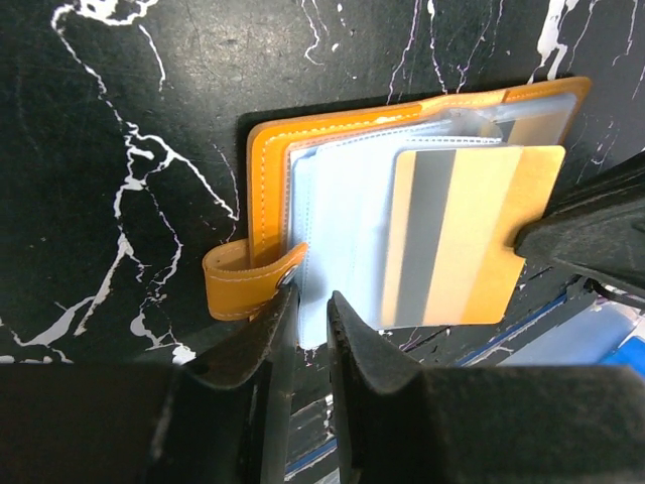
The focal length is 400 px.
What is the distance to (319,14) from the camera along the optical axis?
0.097 metres

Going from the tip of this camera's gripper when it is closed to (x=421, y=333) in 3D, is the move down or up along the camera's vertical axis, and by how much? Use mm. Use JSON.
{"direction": "down", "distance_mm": 36}

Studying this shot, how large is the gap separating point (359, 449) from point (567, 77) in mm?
178

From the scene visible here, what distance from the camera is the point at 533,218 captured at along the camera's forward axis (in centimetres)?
13.9

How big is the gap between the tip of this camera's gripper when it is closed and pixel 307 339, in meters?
0.023

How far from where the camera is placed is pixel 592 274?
0.464 feet

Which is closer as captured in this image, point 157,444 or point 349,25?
point 157,444

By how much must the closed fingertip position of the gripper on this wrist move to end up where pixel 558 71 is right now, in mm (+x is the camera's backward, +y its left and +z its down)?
(-11, -102, -90)

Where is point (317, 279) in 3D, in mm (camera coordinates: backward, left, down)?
(-143, -1, 13)

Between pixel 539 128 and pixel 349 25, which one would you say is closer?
pixel 349 25

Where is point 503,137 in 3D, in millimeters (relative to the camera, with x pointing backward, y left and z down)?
(-155, -74, -42)

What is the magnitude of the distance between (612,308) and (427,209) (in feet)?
1.743

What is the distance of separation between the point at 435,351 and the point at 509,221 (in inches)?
6.55

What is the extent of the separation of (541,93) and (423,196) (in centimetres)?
7.1

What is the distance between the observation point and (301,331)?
157 millimetres

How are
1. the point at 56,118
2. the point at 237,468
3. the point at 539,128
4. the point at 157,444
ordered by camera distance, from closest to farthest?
the point at 157,444
the point at 237,468
the point at 56,118
the point at 539,128

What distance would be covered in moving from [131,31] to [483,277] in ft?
0.461

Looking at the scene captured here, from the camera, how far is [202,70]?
9.1 cm

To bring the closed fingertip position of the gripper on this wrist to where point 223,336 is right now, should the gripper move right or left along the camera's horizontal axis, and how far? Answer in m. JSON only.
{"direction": "left", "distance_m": 0.033}

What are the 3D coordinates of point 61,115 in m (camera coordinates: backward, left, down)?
(-0.082, 0.053, -0.027)

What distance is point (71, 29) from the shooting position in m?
0.075

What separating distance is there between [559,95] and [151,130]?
0.159 metres

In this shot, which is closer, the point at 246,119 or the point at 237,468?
the point at 237,468

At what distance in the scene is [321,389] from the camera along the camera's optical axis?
22.1cm

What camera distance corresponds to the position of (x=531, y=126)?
0.159 metres

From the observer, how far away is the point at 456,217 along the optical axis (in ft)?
0.459

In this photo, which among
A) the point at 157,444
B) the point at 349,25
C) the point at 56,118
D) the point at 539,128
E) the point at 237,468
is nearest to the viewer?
the point at 157,444
